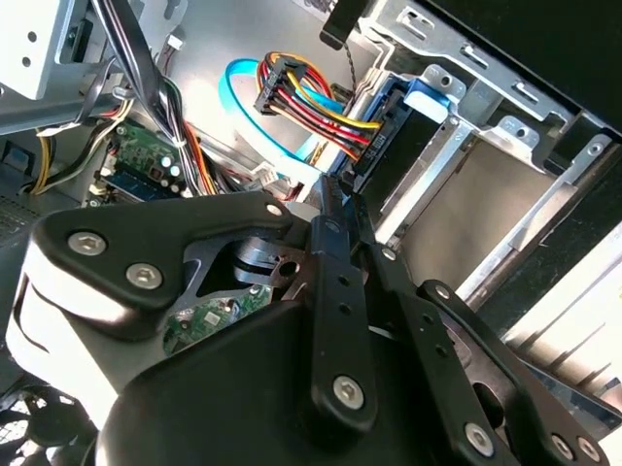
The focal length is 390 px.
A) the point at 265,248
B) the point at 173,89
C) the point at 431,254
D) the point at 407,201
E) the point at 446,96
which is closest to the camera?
the point at 265,248

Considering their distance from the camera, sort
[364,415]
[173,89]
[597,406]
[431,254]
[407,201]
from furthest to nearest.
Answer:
1. [597,406]
2. [431,254]
3. [173,89]
4. [407,201]
5. [364,415]

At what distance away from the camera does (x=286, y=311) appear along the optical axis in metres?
0.085

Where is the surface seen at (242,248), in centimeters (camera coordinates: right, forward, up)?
(-1.9, 10.8, -0.5)

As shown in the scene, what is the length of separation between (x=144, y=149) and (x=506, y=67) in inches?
10.73

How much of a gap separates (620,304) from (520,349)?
0.312ft

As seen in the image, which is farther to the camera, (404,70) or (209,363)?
(404,70)

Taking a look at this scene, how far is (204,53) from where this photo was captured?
0.296m

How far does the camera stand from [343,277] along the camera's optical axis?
9.4cm

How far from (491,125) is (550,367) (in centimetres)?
33.6

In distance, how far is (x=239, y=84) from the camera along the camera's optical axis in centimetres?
30.3

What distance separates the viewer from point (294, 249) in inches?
4.46

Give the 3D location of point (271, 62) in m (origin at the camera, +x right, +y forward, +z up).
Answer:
(-0.015, 0.155, 0.068)

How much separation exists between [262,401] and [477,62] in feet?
0.413

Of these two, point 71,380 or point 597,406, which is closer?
point 71,380

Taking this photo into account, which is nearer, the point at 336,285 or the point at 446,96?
the point at 336,285

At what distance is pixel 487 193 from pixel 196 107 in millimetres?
229

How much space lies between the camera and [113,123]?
294 mm

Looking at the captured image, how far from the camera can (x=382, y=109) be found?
0.523 feet

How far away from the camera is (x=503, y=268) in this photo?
15.7cm

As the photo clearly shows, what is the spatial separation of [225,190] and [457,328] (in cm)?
19.1

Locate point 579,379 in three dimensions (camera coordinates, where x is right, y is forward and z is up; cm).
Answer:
(27.2, 38.3, -15.0)

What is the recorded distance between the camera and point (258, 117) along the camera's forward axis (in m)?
0.310
